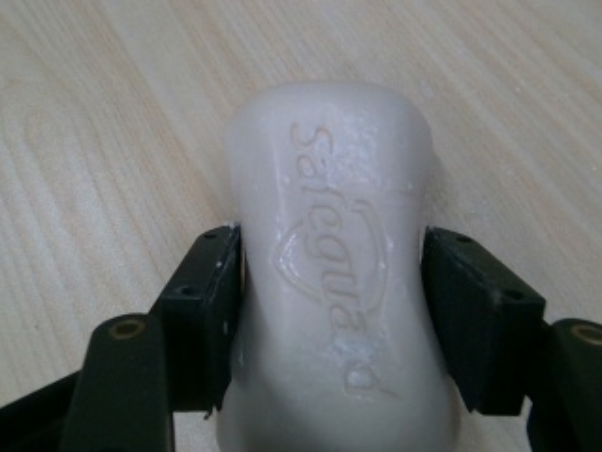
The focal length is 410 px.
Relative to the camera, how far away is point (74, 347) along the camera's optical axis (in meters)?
0.107

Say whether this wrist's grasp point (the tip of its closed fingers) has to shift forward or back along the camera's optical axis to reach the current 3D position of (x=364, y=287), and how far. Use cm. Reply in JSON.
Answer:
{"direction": "back", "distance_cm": 3.6}

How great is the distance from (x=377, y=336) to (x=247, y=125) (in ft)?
0.158

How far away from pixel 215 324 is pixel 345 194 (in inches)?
1.33

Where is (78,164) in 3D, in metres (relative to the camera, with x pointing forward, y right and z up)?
(0.120, -0.067, 0.018)

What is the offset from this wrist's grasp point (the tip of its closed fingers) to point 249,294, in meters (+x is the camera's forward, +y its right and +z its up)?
(-0.032, -0.016, -0.007)

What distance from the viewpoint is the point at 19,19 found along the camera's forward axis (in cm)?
13.1

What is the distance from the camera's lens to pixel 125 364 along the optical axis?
2.19 inches

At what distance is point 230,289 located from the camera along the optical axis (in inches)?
3.11

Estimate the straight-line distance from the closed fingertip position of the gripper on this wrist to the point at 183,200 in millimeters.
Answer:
43

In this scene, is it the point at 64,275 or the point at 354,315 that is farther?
the point at 64,275

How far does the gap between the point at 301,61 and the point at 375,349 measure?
0.094 metres

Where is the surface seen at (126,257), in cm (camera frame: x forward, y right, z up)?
(11.4, -4.9, -0.9)

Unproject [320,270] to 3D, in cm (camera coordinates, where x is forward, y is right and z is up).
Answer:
(7.6, 0.4, -0.8)

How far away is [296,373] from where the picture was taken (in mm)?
72

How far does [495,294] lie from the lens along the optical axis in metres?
0.066

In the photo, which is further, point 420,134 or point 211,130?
point 211,130

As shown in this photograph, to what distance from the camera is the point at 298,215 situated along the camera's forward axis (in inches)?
3.07

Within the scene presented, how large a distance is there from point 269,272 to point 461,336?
0.037m

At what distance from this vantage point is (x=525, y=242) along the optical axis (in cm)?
11.7

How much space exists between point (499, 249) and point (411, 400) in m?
0.062

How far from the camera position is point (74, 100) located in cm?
12.5

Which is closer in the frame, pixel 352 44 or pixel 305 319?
pixel 305 319

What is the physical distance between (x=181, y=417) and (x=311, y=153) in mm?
67

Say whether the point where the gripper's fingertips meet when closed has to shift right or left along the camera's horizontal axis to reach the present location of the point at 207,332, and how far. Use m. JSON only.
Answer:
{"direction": "left", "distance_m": 0.021}
